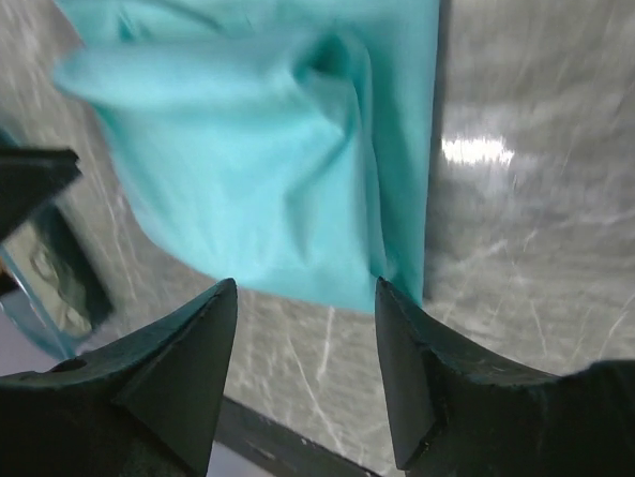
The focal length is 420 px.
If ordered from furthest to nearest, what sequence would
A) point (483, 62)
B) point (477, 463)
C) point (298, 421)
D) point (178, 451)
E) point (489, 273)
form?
point (298, 421) → point (489, 273) → point (483, 62) → point (178, 451) → point (477, 463)

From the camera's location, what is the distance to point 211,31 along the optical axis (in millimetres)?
232

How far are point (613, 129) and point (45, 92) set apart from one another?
461mm

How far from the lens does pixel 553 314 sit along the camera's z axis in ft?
0.673

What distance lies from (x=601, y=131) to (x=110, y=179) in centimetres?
40.4

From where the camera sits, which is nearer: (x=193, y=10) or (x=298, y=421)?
(x=193, y=10)

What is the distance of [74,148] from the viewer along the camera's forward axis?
1.401 feet

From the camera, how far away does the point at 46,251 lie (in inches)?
20.95

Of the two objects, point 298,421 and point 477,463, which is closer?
point 477,463

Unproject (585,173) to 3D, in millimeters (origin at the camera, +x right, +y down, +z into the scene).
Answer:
(107, -26, 166)

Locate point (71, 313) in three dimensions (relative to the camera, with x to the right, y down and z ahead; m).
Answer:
(-0.333, 0.101, 0.565)

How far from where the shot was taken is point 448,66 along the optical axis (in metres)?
0.177

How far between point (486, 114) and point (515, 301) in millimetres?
97

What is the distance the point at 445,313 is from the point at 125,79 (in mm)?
220

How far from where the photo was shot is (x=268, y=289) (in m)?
0.254

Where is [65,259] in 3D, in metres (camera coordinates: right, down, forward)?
(-0.332, 0.028, 0.551)

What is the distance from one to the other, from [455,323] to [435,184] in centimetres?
8.7

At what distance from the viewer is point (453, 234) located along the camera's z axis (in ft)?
0.708

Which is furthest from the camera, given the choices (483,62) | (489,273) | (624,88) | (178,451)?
(489,273)

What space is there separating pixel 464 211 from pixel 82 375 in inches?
7.14

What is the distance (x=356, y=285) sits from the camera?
211 millimetres

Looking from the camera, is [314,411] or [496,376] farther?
[314,411]

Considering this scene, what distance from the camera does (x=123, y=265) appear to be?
1.655 ft
